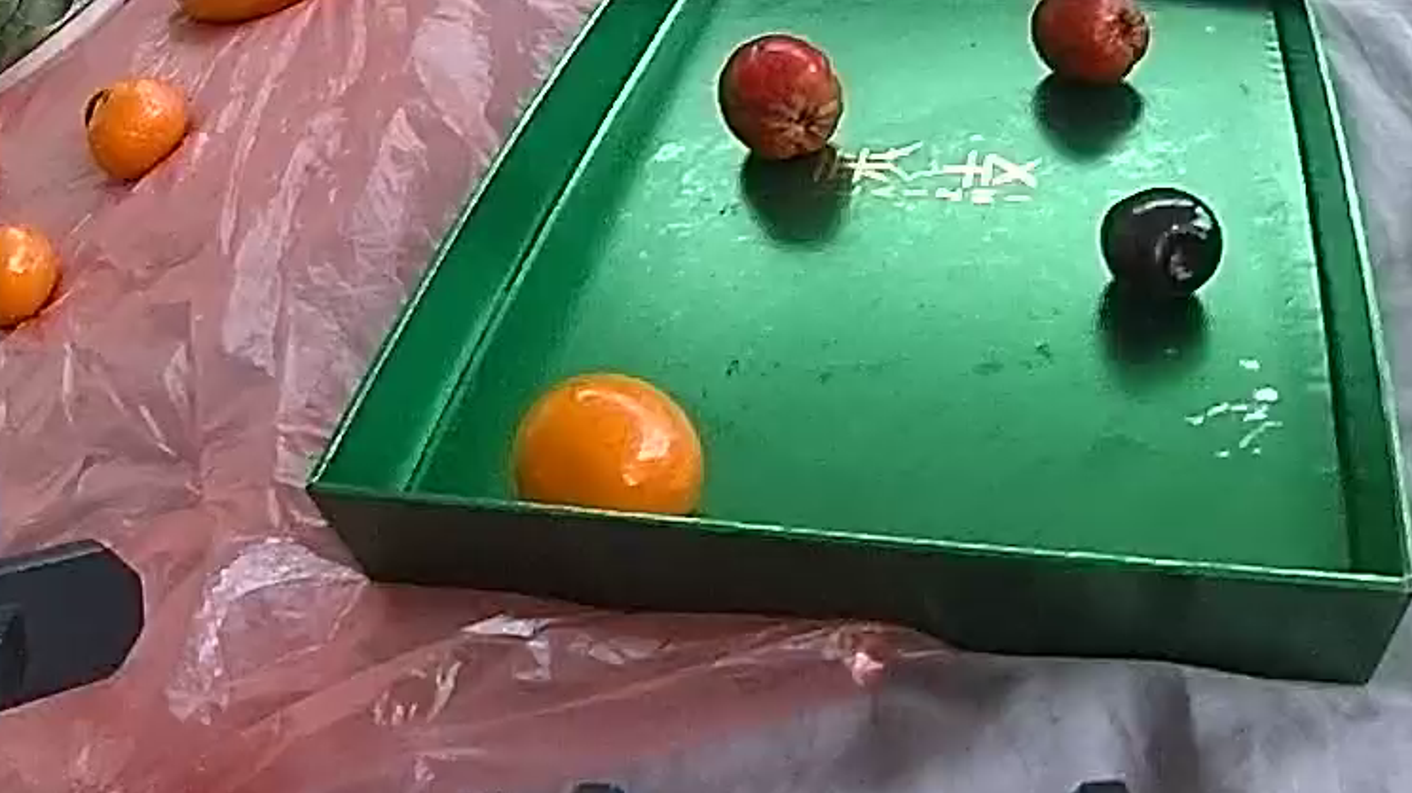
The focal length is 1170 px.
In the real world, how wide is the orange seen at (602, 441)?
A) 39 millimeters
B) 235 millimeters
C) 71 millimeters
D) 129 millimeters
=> A) 39 millimeters
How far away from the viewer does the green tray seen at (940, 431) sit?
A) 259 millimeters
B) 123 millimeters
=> A) 259 millimeters
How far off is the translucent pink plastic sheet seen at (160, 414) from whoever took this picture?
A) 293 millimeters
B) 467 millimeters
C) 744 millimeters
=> A) 293 millimeters
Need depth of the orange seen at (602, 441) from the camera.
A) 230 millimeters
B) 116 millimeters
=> A) 230 millimeters
